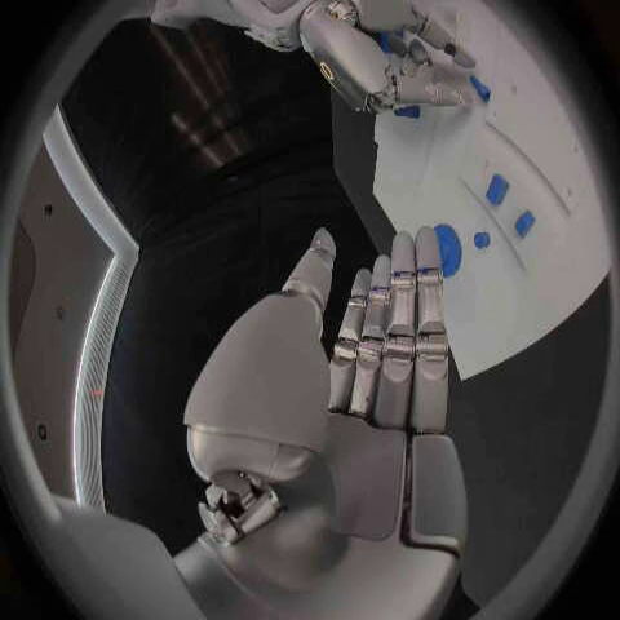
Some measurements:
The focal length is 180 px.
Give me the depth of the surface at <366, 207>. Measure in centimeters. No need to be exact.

39 centimeters

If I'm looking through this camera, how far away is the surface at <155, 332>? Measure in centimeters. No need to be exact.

78 centimeters

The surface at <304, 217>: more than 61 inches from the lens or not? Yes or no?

No

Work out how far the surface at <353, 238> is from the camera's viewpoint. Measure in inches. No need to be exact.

29 inches

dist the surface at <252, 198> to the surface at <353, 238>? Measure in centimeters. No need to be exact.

74 centimeters

